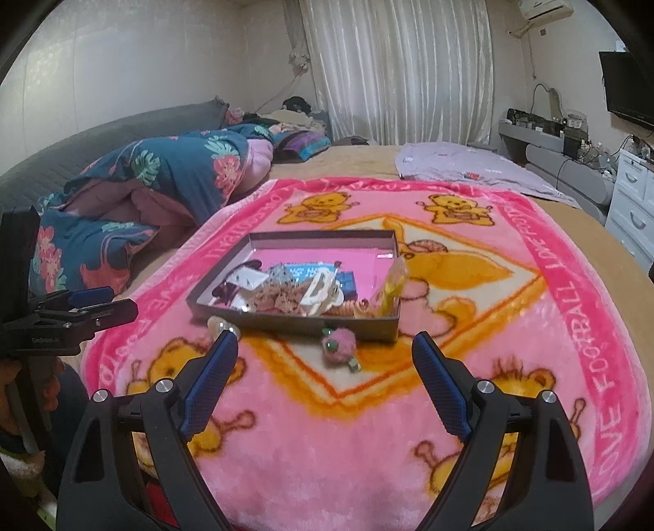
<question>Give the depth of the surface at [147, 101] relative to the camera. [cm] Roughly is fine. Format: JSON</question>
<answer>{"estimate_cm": 119}</answer>
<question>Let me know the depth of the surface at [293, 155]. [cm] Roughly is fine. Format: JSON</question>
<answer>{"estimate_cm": 132}</answer>
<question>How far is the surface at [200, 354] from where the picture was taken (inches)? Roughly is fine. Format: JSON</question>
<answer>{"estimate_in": 11}</answer>
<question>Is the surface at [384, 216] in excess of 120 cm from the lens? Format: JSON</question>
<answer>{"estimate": false}</answer>
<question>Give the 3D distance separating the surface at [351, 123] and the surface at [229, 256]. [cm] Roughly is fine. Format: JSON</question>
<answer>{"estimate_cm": 261}</answer>
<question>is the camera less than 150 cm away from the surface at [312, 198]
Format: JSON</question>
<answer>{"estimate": true}</answer>
